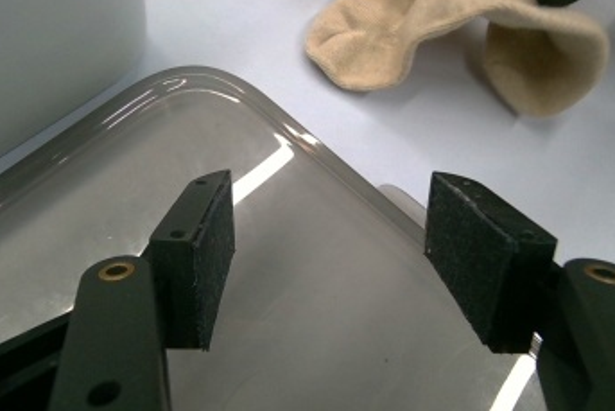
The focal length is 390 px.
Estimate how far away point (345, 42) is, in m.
0.173
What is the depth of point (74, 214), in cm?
13.2
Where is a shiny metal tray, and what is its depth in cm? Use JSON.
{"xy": [343, 334], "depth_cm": 13.0}
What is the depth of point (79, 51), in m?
0.129
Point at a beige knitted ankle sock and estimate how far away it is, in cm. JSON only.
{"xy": [547, 45], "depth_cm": 17.9}
